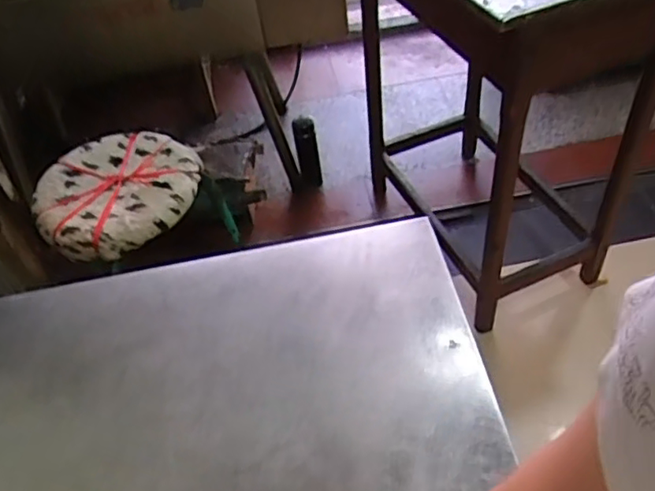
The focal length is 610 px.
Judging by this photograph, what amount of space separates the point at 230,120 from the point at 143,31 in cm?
54.2

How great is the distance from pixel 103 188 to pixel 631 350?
1.073 m

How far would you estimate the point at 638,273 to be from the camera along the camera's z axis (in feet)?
4.839

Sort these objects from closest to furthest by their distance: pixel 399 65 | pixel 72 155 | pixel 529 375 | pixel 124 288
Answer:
pixel 124 288 → pixel 72 155 → pixel 529 375 → pixel 399 65

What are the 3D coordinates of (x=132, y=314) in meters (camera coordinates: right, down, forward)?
(-0.244, 0.086, 0.785)

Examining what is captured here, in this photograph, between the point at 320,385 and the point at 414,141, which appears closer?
the point at 320,385

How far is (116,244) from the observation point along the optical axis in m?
1.127

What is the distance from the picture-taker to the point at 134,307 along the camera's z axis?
0.790 m

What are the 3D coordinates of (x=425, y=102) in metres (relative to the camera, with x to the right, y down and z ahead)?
(0.304, -0.443, 1.882)

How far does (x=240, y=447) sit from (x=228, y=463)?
0.019 metres

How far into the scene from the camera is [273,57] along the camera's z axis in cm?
169.1

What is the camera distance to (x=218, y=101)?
196.8 cm

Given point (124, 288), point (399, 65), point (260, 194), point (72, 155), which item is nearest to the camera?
point (124, 288)

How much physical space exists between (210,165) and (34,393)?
104.4 centimetres

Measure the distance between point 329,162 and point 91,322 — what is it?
112.7 cm

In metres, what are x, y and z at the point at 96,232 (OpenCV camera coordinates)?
(-0.417, -0.024, 1.131)

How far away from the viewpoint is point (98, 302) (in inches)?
31.78

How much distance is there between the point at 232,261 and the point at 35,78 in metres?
1.302

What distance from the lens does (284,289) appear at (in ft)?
2.652

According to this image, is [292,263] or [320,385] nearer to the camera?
[320,385]

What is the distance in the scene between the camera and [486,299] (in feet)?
4.426

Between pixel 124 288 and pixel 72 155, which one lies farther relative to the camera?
pixel 72 155

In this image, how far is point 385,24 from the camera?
2.037 m
